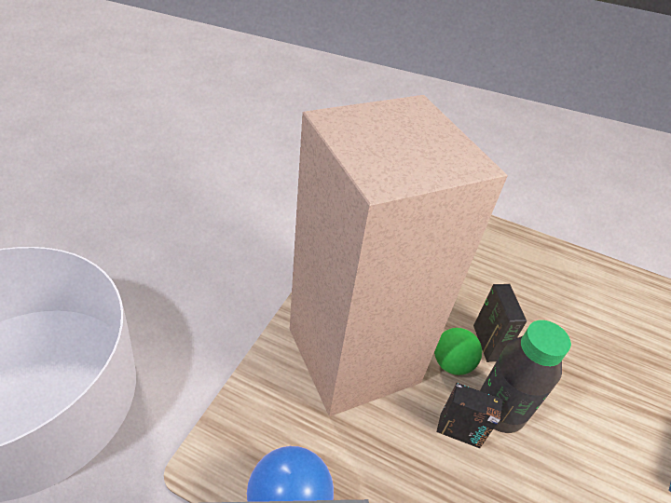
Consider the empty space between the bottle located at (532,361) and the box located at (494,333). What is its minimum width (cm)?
2
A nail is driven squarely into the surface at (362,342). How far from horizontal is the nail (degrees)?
0
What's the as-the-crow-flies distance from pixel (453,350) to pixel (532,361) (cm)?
8
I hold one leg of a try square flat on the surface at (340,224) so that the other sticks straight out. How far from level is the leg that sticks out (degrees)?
0
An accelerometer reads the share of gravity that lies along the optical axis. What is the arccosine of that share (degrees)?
45
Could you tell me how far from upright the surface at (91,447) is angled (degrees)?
4
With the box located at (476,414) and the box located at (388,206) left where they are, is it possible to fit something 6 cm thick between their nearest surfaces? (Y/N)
N
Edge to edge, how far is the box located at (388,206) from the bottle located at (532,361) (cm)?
5
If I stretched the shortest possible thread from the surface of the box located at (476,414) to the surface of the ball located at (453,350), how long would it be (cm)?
3
